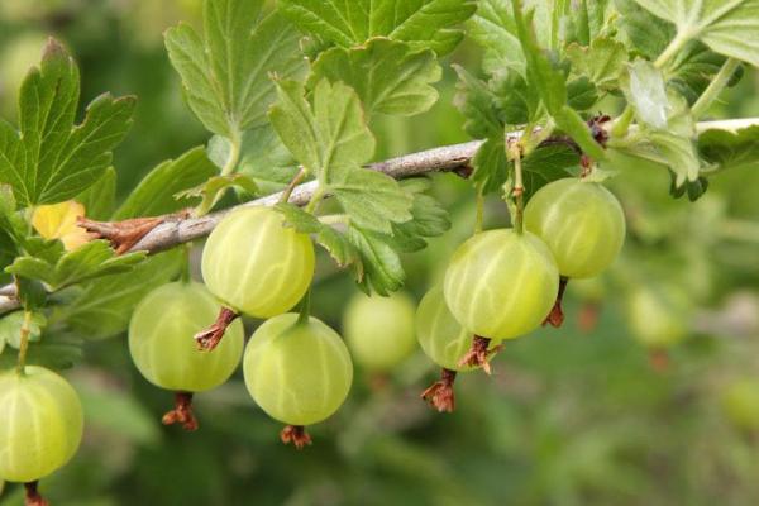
[INFO] distance camera to the green leaf @ (339, 152): 9.2 inches
[INFO] the surface at (18, 323) z distance from camera: 10.0 inches
[INFO] measured depth of the lobed leaf @ (75, 265): 9.4 inches
[INFO] distance between the ripening gooseberry @ (176, 342) and the cluster of gooseberries @ (516, 277): 2.3 inches
[INFO] the green leaf @ (339, 152) distance from the lobed leaf @ (75, 265): 1.7 inches
[INFO] distance from camera to the cluster of gooseberries @ (516, 277): 9.0 inches
[INFO] direct distance the berry stem @ (518, 186)–the surface at (450, 29): 1.1 inches
